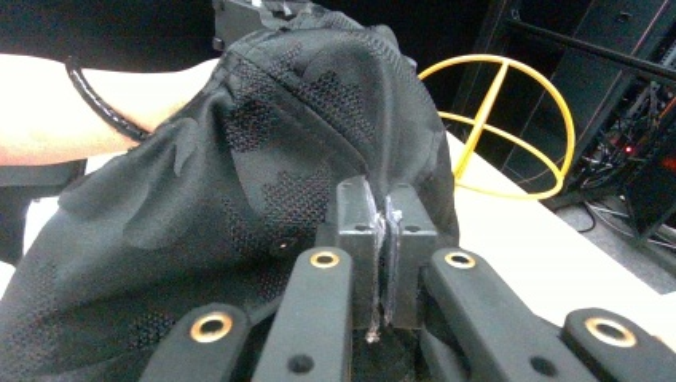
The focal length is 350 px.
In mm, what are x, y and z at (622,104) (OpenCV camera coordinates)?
(1375, -417, 1657)

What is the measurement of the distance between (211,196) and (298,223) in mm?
27

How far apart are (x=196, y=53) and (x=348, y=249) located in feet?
3.791

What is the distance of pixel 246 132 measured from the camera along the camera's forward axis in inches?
4.08

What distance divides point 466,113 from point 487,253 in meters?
1.331

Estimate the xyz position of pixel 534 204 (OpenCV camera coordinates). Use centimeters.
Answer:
(34.8, 2.5, 60.7)

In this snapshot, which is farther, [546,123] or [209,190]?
[546,123]

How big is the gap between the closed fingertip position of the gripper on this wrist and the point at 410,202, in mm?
23

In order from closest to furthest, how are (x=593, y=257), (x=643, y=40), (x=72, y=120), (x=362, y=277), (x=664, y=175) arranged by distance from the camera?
(x=362, y=277)
(x=72, y=120)
(x=593, y=257)
(x=643, y=40)
(x=664, y=175)

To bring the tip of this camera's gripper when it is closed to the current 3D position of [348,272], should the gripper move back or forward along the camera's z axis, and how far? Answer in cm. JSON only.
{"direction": "back", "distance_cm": 4.5}

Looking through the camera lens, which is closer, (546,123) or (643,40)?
(643,40)

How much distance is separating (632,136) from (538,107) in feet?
1.818

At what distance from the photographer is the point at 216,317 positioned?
0.058m

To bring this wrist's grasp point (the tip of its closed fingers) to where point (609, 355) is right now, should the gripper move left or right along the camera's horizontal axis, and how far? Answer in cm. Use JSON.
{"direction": "right", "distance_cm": 3.0}

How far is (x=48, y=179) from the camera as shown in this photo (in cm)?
43.2

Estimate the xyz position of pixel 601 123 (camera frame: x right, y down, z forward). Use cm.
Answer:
(105.1, -26.8, 136.6)

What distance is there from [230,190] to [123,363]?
60 millimetres

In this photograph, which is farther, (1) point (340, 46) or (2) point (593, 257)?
(2) point (593, 257)

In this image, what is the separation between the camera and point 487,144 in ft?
5.905

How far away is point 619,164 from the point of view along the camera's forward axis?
5.712 feet

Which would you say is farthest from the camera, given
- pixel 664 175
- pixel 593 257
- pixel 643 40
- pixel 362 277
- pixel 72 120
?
pixel 664 175

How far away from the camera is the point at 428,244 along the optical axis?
0.078 metres

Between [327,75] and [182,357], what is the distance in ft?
0.288

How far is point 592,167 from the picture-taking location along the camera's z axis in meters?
1.683

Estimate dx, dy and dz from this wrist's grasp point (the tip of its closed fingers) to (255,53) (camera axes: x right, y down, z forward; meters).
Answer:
(-0.037, -0.055, 0.009)

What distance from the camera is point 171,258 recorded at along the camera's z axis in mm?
97

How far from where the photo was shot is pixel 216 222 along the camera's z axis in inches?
3.87
